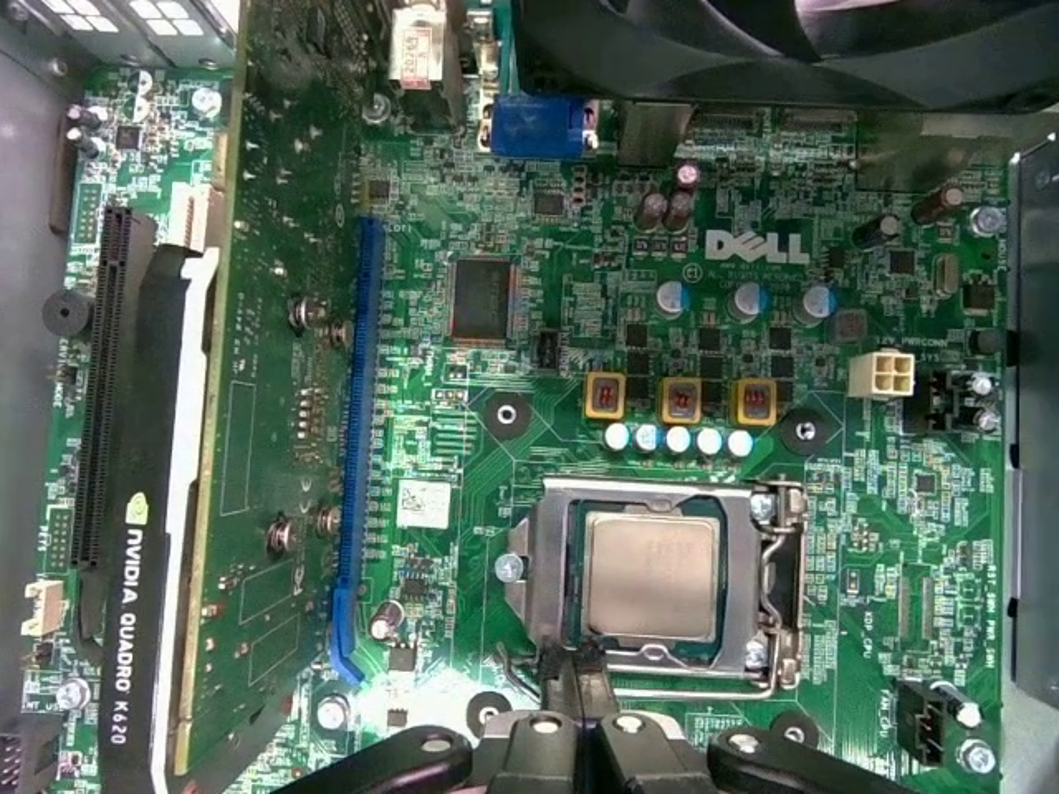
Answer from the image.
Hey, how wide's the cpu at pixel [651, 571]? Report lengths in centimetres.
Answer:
3.1 centimetres.
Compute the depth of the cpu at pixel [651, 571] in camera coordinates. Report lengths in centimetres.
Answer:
15.7 centimetres.
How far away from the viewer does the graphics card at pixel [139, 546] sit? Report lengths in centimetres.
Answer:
9.6 centimetres.
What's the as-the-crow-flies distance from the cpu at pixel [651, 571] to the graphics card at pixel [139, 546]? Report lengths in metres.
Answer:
0.108 metres.
